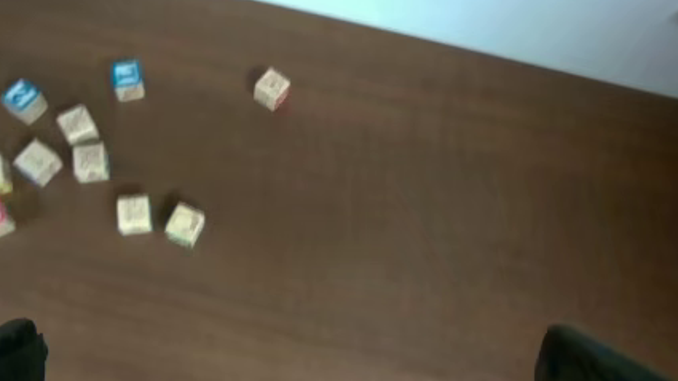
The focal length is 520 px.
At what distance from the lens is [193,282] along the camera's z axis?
0.53m

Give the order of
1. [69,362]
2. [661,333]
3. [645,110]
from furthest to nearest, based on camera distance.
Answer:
[645,110]
[661,333]
[69,362]

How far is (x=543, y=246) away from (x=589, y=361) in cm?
59.0

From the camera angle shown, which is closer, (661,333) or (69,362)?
(69,362)

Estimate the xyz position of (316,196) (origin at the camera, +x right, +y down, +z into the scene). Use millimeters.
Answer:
(-27, 6, 593)

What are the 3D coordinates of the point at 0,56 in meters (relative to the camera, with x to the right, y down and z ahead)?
(-0.397, -0.157, 0.560)

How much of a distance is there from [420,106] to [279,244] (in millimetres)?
259

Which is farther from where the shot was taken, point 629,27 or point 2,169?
point 629,27

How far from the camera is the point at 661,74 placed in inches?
28.69

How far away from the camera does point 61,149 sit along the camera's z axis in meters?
0.54

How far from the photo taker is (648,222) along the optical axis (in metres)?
0.69

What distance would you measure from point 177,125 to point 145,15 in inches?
6.44

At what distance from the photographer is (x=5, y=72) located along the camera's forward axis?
1.823 feet

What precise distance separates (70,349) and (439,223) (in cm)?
41.2

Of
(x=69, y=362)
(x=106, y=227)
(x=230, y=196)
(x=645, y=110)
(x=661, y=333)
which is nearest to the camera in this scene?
(x=69, y=362)

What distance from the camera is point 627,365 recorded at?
0.265 feet

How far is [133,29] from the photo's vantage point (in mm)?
613

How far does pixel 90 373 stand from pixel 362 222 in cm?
31.8

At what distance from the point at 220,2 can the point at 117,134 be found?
22.9cm

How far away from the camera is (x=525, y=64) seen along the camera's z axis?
735 mm

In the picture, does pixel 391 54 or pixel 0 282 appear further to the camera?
pixel 391 54

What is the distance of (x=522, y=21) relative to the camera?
0.66 meters

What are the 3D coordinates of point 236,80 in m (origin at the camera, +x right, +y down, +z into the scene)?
(-0.126, -0.136, 0.622)
